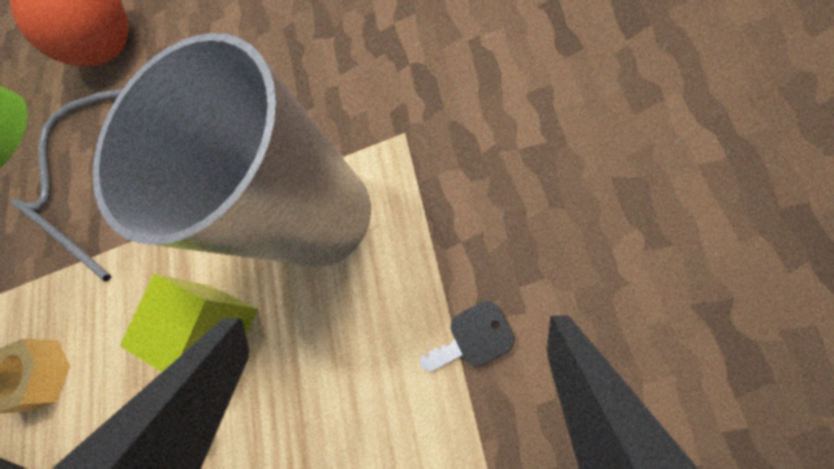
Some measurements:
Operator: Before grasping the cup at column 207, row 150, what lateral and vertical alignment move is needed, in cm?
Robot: 9.4 to the left, 1.6 up
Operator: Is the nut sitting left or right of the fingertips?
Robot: left
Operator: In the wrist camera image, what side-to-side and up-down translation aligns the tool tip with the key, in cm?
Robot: 2.8 to the right, 5.8 down
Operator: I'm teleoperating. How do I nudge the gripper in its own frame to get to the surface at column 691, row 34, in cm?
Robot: 12.7 to the right, 6.4 up, 14.2 forward
